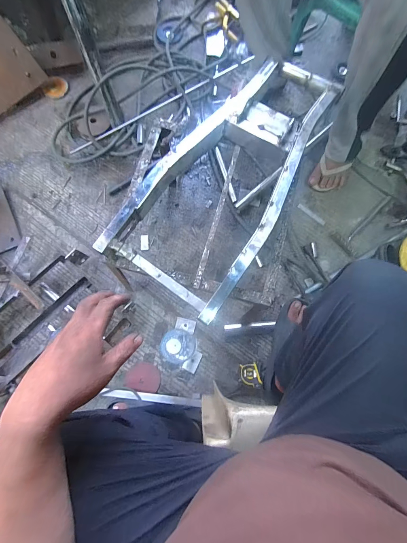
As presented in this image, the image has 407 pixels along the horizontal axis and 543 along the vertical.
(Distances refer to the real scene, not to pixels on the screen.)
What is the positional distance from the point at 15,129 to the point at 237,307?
1017mm

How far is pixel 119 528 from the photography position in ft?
1.043

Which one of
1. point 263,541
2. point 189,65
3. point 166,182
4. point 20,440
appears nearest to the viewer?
point 263,541

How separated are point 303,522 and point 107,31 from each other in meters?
1.501

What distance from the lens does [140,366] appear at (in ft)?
2.573

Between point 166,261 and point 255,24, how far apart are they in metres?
0.759

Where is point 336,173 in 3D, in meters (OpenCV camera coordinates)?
(0.446, -0.328, 0.887)

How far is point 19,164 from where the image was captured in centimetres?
93.6

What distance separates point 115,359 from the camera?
0.305 metres

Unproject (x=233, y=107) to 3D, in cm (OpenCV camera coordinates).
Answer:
(6.8, -37.2, 60.1)

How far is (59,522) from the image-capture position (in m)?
0.260

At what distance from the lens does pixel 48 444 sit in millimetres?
253

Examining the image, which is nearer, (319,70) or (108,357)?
(108,357)

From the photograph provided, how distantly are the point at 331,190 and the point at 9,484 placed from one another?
103.7 cm

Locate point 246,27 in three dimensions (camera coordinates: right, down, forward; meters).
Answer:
(0.131, -0.749, 0.813)

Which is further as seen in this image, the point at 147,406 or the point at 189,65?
the point at 189,65

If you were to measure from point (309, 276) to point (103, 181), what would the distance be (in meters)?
0.765

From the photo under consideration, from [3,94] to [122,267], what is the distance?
2.810 feet

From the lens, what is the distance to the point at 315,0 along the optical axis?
30.52 inches

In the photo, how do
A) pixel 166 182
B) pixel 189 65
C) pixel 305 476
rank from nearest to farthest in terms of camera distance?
pixel 305 476 → pixel 166 182 → pixel 189 65

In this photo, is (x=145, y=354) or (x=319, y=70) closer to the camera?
(x=145, y=354)

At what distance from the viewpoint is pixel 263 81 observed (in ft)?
1.998

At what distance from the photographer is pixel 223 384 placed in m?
0.771
